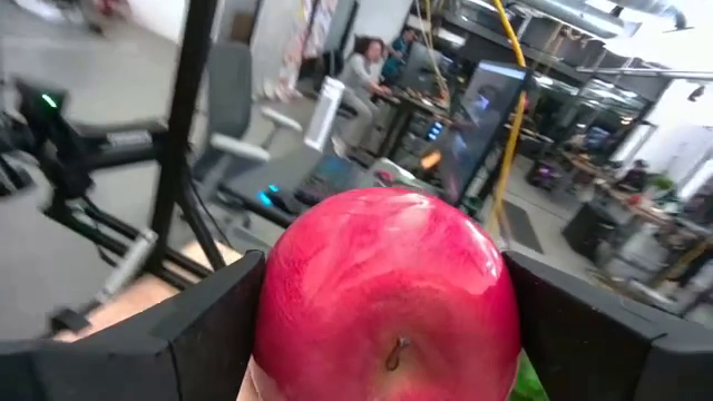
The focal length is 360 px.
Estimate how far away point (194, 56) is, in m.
0.557
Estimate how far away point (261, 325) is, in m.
0.089
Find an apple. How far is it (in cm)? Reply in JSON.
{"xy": [383, 292], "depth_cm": 8.0}
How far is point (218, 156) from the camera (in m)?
1.539
